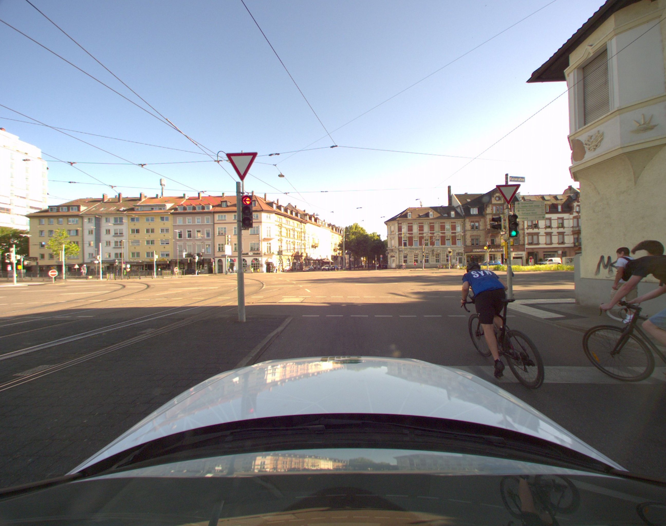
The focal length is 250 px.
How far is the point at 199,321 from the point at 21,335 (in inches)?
134

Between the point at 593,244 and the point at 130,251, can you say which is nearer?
the point at 593,244

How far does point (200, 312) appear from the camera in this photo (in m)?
7.57

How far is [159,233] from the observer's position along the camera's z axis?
58452 millimetres

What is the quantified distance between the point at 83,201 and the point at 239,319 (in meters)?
87.2

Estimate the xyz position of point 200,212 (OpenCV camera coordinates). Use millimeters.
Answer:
(-32002, -11209, 58021)

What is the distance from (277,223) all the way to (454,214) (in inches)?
1660

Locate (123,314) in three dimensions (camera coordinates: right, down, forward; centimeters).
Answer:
(-634, 156, 740)

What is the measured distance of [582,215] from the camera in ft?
24.6

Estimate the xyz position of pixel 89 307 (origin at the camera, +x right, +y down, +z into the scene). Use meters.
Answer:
(-8.99, 1.65, 9.01)

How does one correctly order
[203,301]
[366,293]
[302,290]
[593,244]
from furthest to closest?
[302,290], [366,293], [203,301], [593,244]

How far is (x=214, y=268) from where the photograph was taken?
5827cm

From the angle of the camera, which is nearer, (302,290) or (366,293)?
(366,293)

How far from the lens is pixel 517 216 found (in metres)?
8.71

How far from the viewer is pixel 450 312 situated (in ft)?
24.5

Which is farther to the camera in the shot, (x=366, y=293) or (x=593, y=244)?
(x=366, y=293)

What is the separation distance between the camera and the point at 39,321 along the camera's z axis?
6804 mm

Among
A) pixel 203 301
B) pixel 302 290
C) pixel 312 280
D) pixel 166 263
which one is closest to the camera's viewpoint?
pixel 203 301

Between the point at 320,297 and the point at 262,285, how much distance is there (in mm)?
7835

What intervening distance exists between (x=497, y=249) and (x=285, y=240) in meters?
49.8

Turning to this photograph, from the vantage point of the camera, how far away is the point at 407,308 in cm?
805

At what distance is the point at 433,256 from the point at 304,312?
5496 centimetres

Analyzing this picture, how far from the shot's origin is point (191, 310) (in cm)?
802
